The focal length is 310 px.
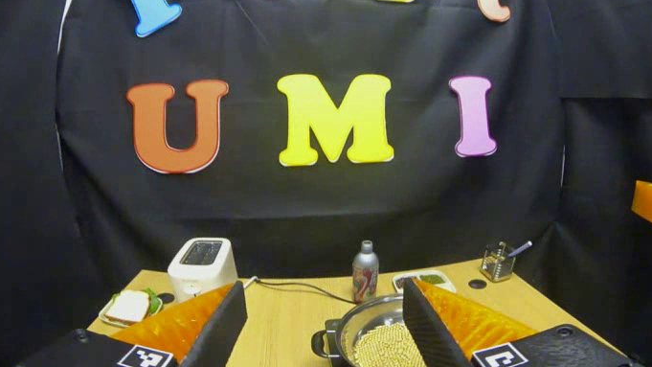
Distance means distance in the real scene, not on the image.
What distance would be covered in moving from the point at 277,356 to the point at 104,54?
1042 millimetres

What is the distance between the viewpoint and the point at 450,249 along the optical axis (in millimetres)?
968

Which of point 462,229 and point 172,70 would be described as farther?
point 462,229

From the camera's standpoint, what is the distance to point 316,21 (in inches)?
30.85

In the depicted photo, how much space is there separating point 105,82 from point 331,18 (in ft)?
2.419

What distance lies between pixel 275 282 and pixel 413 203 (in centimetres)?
48.3

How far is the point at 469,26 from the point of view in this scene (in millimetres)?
826

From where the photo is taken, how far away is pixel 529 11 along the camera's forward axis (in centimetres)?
78.3

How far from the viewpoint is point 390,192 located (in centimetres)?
89.5

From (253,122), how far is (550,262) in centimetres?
116.1

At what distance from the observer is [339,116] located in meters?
0.843

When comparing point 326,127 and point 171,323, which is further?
point 326,127

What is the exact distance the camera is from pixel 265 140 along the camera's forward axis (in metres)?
0.831

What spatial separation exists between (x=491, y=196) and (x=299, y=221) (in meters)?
0.626

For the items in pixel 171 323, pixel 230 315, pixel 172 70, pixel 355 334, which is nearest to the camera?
pixel 171 323

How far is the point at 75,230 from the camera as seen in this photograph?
0.738 m

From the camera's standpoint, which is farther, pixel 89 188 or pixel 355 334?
pixel 89 188

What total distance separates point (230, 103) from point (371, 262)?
0.594 m

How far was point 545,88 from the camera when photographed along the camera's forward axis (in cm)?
81.5

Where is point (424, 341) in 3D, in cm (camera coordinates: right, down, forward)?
(4.0, 7.6, 10.8)

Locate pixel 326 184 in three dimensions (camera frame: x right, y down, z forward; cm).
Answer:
(0.3, 0.3, 86.5)

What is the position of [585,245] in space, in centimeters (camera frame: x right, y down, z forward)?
(91.1, 27.9, 77.6)

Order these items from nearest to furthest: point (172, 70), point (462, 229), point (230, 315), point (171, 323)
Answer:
point (171, 323)
point (230, 315)
point (172, 70)
point (462, 229)
